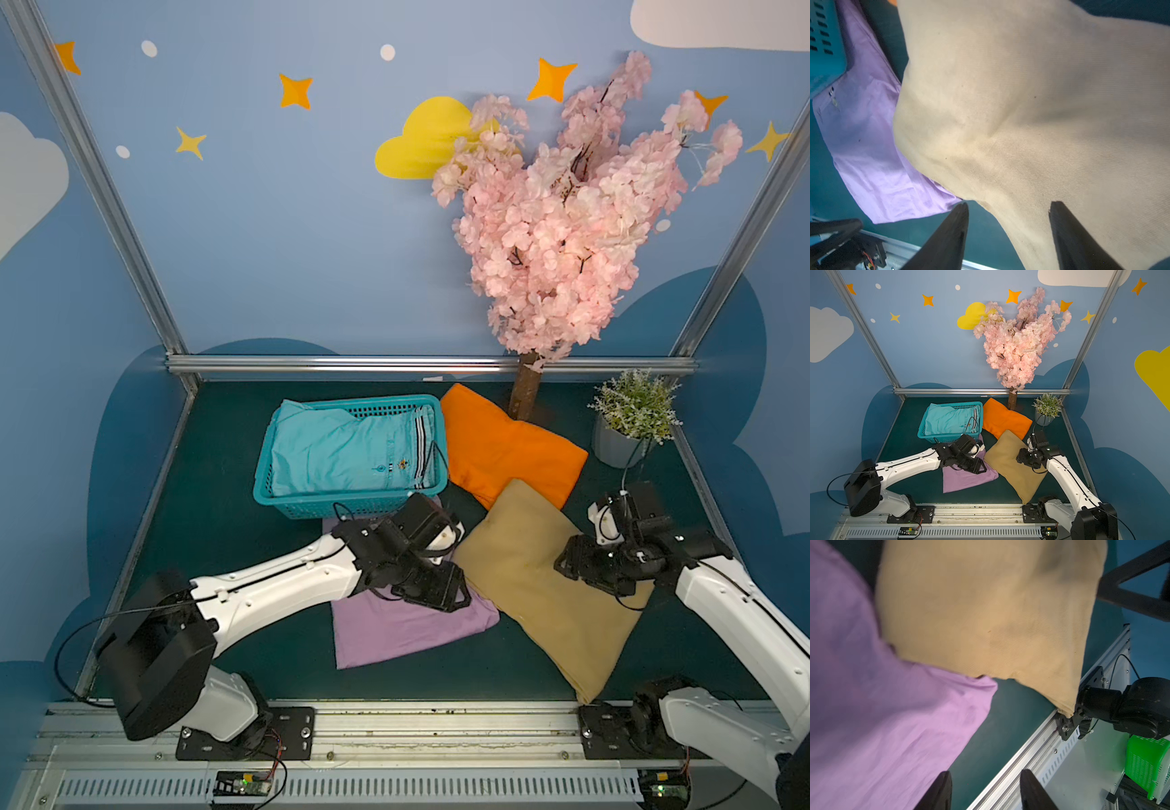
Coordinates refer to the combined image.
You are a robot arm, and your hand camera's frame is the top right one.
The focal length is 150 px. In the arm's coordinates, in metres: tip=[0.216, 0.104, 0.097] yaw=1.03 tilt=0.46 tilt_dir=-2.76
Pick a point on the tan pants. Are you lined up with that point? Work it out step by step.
Tan pants: at (1047, 105)
Spot straight below the gripper: (1034, 172)
Error right in the picture ≈ 0.010 m
Error up in the picture ≈ 0.064 m
Picture right, in the arm's axes = (cos(yaw), sin(yaw)) = (cos(1.03), sin(1.03)) = (0.515, 0.857)
Picture up, in the arm's axes = (-sin(yaw), cos(yaw)) = (-0.857, 0.515)
Move = error right * picture right + error up * picture up = 0.010 * (0.515, 0.857) + 0.064 * (-0.857, 0.515) = (-0.050, 0.042) m
New position = tip + move = (0.216, 0.104) + (-0.050, 0.042) = (0.166, 0.146) m
Length of the move = sqrt((-0.050)^2 + 0.042^2) = 0.065 m
Lined up (within 0.02 m)? 0.065 >= 0.02, so no
